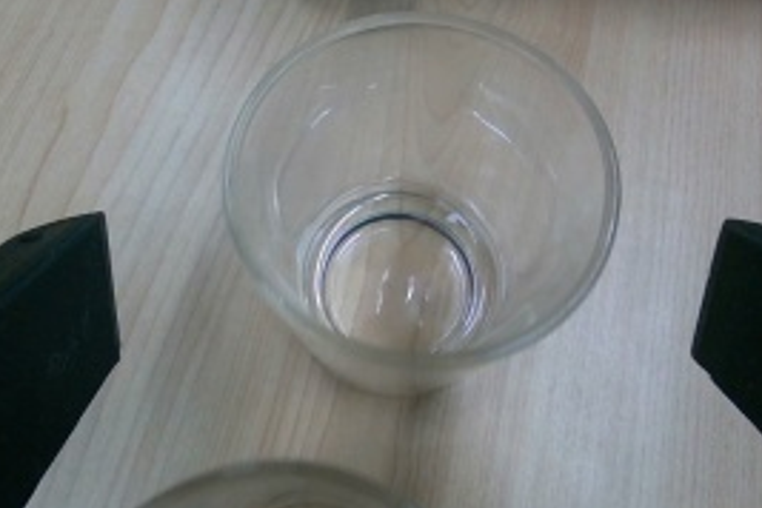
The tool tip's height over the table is 3.2 inches.
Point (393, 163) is 1.0 inches above the table.
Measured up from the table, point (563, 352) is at 0.0 inches.
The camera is 7.4 inches above the table.
